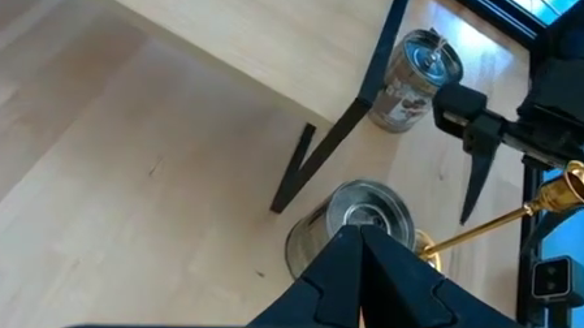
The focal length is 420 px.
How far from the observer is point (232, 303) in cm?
34.1

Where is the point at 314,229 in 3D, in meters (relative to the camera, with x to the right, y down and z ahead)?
(0.018, 0.052, 0.335)

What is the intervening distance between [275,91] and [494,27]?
0.578 metres

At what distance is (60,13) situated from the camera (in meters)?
0.402

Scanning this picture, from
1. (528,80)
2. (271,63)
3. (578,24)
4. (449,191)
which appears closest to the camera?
(271,63)

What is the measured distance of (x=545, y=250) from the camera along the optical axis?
531mm

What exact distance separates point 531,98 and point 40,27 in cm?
41.9

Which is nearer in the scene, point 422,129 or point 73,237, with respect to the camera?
point 73,237

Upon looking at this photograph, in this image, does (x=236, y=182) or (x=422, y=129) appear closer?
(x=236, y=182)

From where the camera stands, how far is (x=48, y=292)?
301 mm

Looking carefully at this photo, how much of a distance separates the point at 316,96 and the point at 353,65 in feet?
0.151

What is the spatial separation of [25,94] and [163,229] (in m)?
0.159

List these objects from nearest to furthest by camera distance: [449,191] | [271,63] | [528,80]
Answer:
1. [271,63]
2. [449,191]
3. [528,80]

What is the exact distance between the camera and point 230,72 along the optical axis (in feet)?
0.863

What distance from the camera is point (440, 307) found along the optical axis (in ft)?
0.204

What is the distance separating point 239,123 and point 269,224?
10.7 centimetres

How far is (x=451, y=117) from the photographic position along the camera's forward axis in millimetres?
353

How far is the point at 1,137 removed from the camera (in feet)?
1.100

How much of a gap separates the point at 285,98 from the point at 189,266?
0.542 feet

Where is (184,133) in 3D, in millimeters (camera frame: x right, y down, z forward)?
(-98, -28, 393)

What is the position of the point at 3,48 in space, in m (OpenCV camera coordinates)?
(-0.242, -0.097, 0.367)

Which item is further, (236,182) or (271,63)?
(236,182)

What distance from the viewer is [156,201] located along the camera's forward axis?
1.169ft
